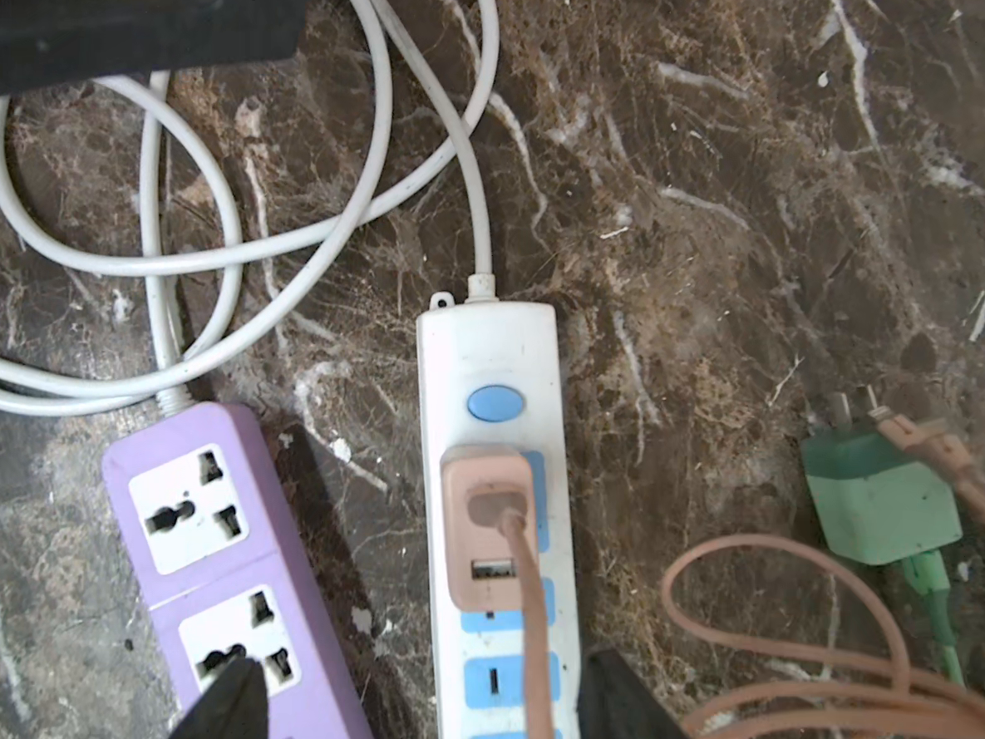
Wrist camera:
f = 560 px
Query: Relative to the hand, does the white power strip @ [488, 343] fall on the left or right?
Result: right
Query: Is the purple power strip @ [189, 475] located at the right of the gripper, in this picture?
Result: No
Query: The purple power strip @ [189, 475] is how far from the camera? Measure in centimeters. Digits only.
Result: 19.7
Query: What is the remaining forward travel for the fingers to reach the white power strip @ [488, 343]? Measure in centimeters. Digits only.
Result: 12.5
